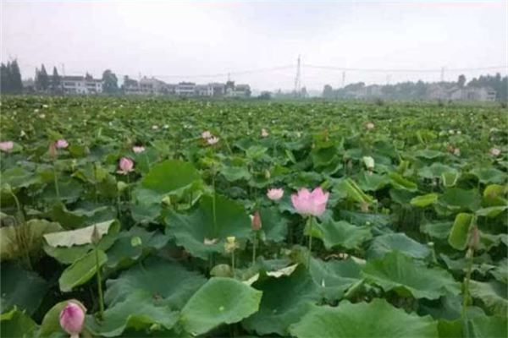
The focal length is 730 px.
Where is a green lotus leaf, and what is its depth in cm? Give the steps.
Location: (155, 282)
Opposite edges: (106, 285), (205, 280)
Span in pixels = sqrt((205 - 106)**2 + (285 - 280)**2) = 99 px
Real span ~ 53.0 cm
Depth = focal length * real span / span in pixels = 730 * 53.0 / 99 = 390.8 cm
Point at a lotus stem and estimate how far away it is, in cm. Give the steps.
Location: (466, 290)
Opposite edges: (465, 335), (470, 248)
Span in pixels = sqrt((470 - 465)**2 + (335 - 248)**2) = 87 px
Real span ~ 39.1 cm
Depth = focal length * real span / span in pixels = 730 * 39.1 / 87 = 328.1 cm
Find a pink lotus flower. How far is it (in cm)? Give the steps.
Location: (310, 201)
Opposite edges: (291, 201), (327, 201)
Span in pixels = 327 - 291 = 36 px
Real span ~ 19.3 cm
Depth = focal length * real span / span in pixels = 730 * 19.3 / 36 = 391.4 cm
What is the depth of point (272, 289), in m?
3.646
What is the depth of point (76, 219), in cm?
457.6
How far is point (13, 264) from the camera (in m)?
4.160
